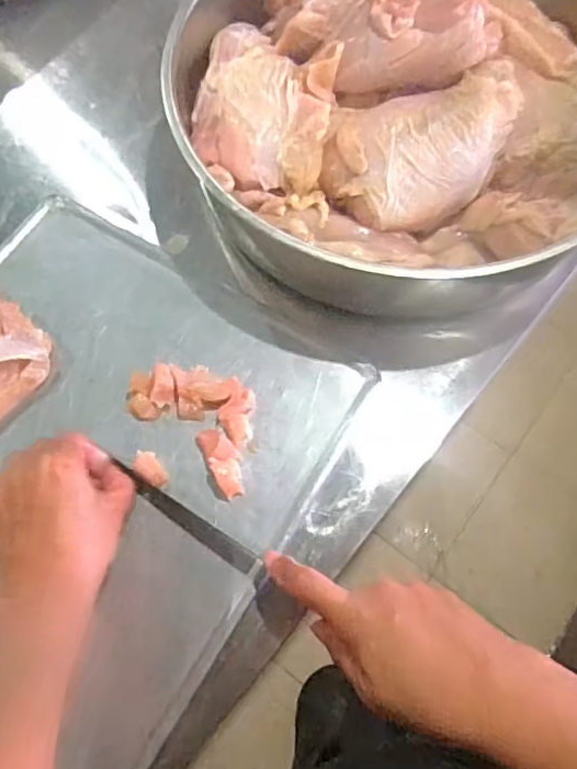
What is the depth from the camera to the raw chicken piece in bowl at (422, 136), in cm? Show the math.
Opposite edges: (321, 170), (522, 108)
Physical size across the line of sight ≈ 16.2 cm
Apparent size = √((522 - 321)² + (170 - 108)²) = 210 px
Focal length ≈ 620 px
Distance from the camera = focal length × physical size / apparent size = 620 × 16.2 / 210 = 47.8 cm
